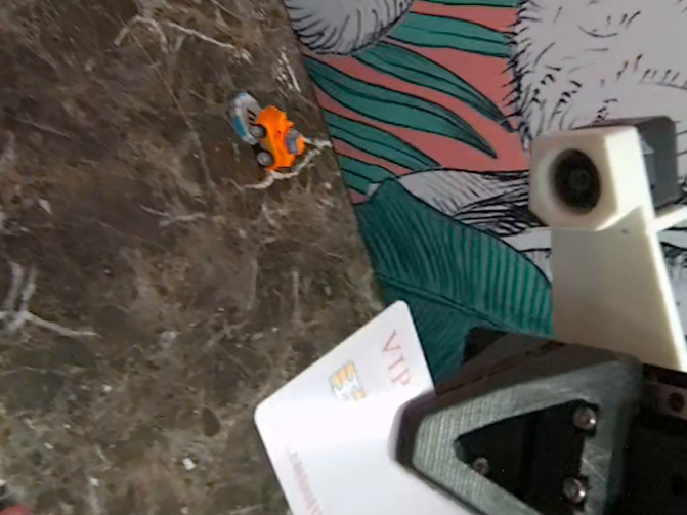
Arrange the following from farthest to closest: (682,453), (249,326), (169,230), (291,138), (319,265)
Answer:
(319,265), (291,138), (249,326), (169,230), (682,453)

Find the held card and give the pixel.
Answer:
(332, 471)

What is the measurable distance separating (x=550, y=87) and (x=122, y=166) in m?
0.428

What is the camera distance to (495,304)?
72.3 centimetres

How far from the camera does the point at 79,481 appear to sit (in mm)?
337

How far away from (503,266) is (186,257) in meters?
0.375

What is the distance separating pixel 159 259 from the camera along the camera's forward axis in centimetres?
42.7

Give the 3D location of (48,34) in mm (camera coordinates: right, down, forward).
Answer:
(-174, -123, 401)

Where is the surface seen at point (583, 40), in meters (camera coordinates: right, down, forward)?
(0.226, -0.193, 0.647)

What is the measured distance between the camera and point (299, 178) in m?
0.609

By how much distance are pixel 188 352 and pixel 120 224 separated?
8.4cm

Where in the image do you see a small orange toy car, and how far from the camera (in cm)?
(275, 138), 54.7 cm

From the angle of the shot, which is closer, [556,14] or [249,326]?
[249,326]

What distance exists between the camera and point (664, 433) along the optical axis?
22.4 cm

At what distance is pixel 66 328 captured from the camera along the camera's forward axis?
35.4 centimetres

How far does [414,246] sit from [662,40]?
30.4cm

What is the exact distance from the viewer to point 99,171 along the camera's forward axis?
40.6 centimetres

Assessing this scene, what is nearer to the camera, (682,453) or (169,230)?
(682,453)

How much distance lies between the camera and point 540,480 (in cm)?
22.7
